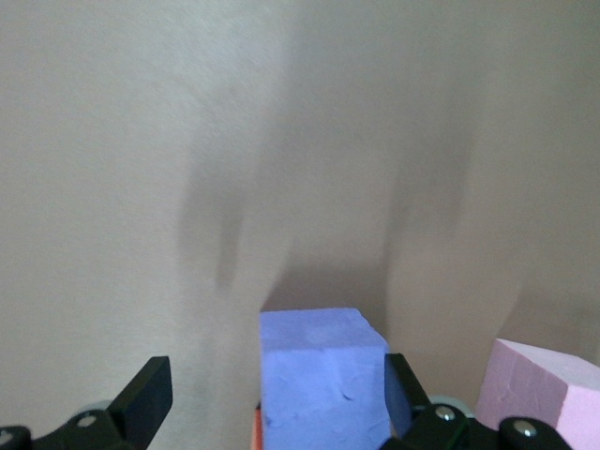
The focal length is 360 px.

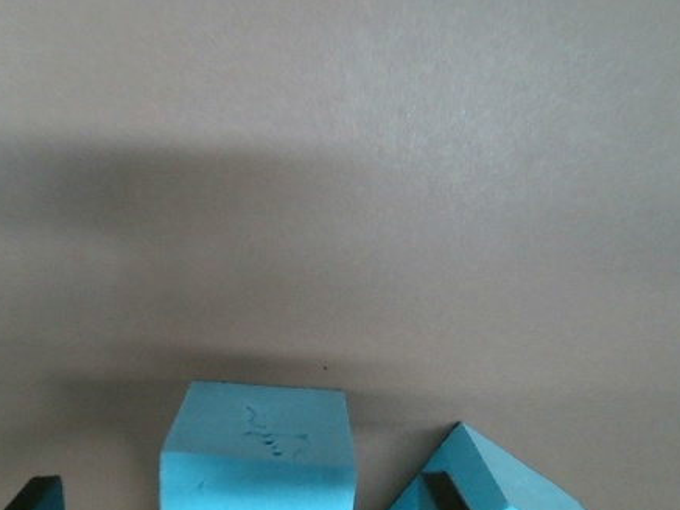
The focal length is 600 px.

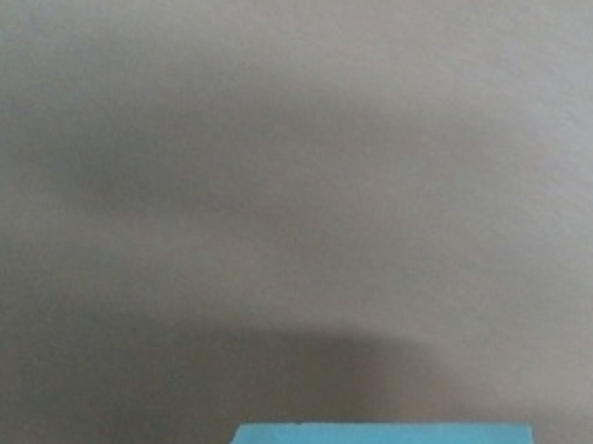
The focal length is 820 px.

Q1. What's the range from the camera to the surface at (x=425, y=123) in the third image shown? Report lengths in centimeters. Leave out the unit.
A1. 23.4

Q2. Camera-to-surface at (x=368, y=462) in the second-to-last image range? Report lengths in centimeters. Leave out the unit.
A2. 24.5

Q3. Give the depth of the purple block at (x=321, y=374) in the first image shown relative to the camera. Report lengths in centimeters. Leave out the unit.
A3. 14.9

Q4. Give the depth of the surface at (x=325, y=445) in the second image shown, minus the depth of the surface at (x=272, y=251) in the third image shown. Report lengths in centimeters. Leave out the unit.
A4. -5.0

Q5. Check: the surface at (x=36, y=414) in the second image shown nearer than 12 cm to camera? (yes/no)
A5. no

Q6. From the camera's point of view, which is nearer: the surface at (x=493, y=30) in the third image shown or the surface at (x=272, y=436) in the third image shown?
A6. surface at (x=272, y=436) in the third image shown

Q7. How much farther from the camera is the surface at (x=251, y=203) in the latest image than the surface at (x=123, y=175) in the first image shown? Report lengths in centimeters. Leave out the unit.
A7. 5.3

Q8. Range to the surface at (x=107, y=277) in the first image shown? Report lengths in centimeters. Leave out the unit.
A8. 19.7

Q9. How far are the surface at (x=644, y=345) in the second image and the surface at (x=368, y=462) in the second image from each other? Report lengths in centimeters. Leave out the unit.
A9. 11.7

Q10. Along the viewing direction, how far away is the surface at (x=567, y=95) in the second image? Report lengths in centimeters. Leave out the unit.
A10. 22.3

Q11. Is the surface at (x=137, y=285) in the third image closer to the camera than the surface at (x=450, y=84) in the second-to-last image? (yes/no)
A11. no

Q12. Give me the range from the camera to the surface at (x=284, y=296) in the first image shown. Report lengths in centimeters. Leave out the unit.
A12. 21.1

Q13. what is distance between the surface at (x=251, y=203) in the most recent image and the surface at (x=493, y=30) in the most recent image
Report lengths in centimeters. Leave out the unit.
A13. 8.6

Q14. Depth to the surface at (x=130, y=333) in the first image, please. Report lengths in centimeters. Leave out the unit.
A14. 20.0

